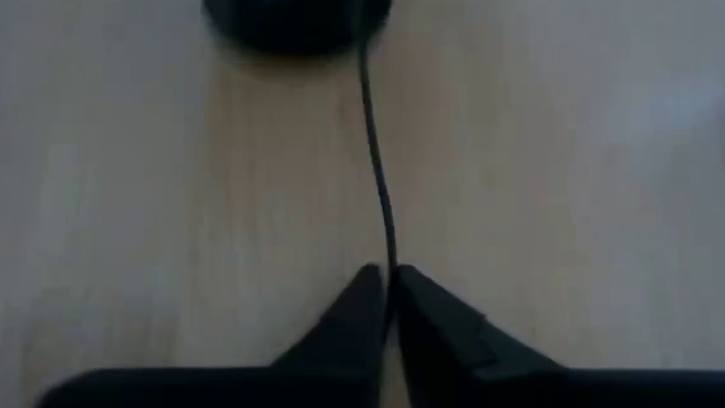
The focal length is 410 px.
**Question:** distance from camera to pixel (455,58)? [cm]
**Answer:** 14.8 cm

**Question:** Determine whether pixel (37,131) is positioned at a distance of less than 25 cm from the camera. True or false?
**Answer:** true

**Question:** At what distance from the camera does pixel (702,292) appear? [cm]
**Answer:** 12.3 cm

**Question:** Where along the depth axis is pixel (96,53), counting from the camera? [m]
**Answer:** 0.135 m

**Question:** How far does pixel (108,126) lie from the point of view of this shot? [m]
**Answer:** 0.125 m

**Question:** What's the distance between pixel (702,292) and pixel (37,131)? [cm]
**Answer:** 20.6 cm

